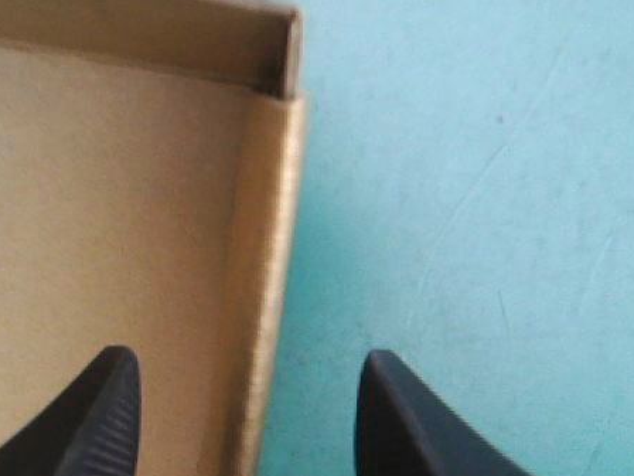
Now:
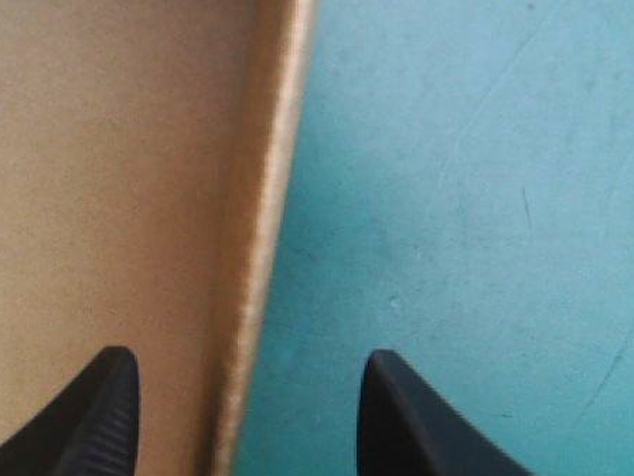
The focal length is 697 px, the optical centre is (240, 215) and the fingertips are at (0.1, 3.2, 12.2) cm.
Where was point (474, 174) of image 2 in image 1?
[452, 279]
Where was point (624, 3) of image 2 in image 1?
[589, 114]
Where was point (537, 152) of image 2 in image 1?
[510, 257]
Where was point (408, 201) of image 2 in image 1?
[391, 306]
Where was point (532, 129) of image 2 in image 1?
[505, 235]
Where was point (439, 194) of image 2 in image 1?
[419, 299]
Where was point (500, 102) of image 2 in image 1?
[474, 210]
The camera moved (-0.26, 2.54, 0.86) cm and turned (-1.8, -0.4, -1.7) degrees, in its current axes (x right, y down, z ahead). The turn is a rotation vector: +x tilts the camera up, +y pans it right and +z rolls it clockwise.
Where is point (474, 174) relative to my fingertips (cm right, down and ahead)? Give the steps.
In image 1: (452, 279)
Lens distortion: small
Without the rotation = (452, 279) rotated by (1.8, 0.4, 1.7) degrees = (455, 263)
Disparity in y = 263 - 174 = 89 px
Pixels from centre = 263 - 215 = 48 px
Depth = (focal length * move down - pixels from centre * move ahead) / disparity = (697 * 2.54 - 48 * 0.86) / 89 = (1770.38 - 41.28) / 89 = 1729.1 / 89 = 19.4 cm
Right of the camera = (x - centre x) * depth / focal length = (474 - 240) * 19.4 / 697 = 6.5 cm
Down from the camera = (y - centre y) * depth / focal length = (174 - 215) * 19.4 / 697 = -1.1 cm
From the fingertips = (right, down, depth) - fingertips = (6.5, -1.1, 19.4) - (0.1, 3.2, 12.2) = (6.4, -4.3, 7.2) cm
Between the fingers? no
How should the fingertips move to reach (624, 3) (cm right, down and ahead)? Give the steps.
In image 1: (589, 114)
Lens distortion: small
Without the rotation = (589, 114) rotated by (1.8, 0.4, 1.7) degrees = (600, 102)
Disparity in y = 102 - 3 = 99 px
Pixels from centre = 102 - 215 = -113 px
Depth = (focal length * move down - pixels from centre * move ahead) / disparity = (697 * 2.54 - (-113) * 0.86) / 99 = (1770.38 - (-97.18)) / 99 = 1867.56 / 99 = 18.9 cm
Right of the camera = (x - centre x) * depth / focal length = (624 - 240) * 18.9 / 697 = 10.4 cm
Down from the camera = (y - centre y) * depth / focal length = (3 - 215) * 18.9 / 697 = -5.7 cm
From the fingertips = (right, down, depth) - fingertips = (10.4, -5.7, 18.9) - (0.1, 3.2, 12.2) = (10.3, -8.9, 6.7) cm
Between the fingers? no
